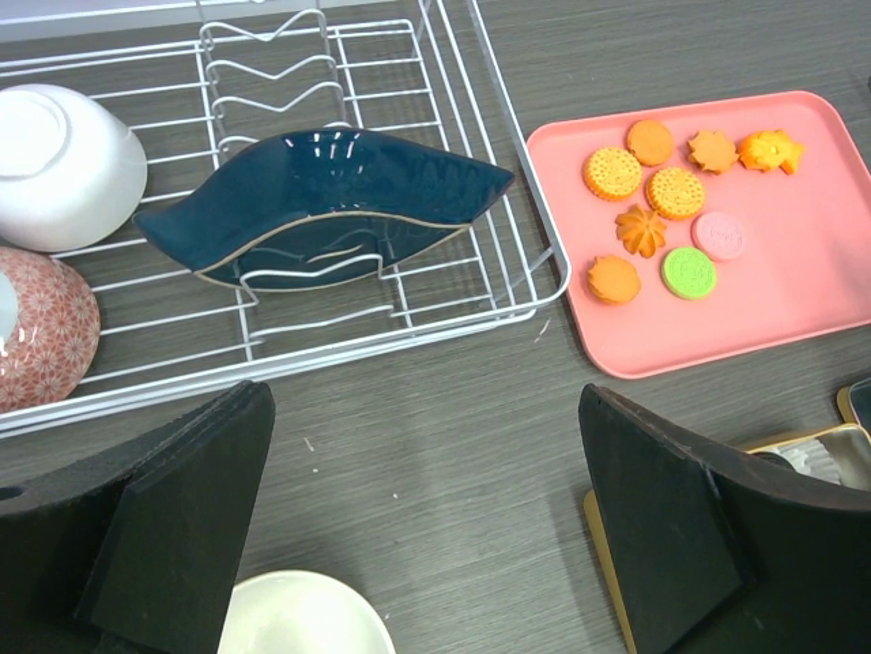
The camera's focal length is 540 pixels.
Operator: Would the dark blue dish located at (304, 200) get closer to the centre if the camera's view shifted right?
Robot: no
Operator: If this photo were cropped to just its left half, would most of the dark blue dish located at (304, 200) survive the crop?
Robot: yes
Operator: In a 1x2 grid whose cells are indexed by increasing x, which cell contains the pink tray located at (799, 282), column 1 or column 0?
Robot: column 1
